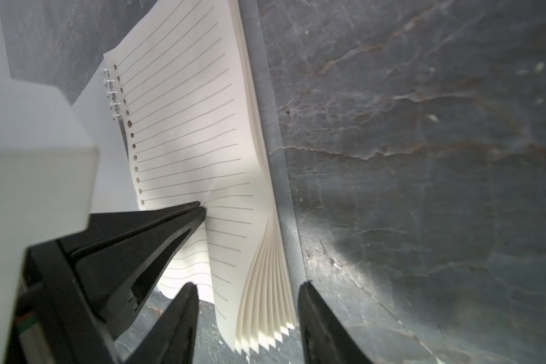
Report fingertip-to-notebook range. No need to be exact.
14 cm.
